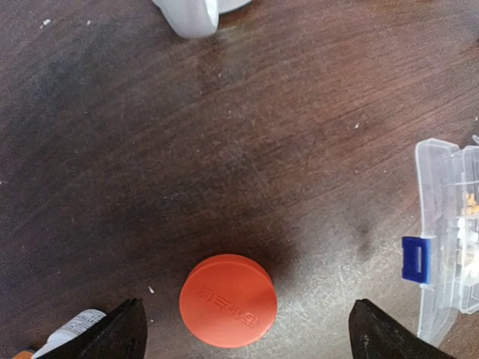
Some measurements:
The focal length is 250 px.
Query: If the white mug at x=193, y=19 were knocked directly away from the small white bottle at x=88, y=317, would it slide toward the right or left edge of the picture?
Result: Right.
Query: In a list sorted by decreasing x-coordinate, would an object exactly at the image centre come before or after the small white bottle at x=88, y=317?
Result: Before.
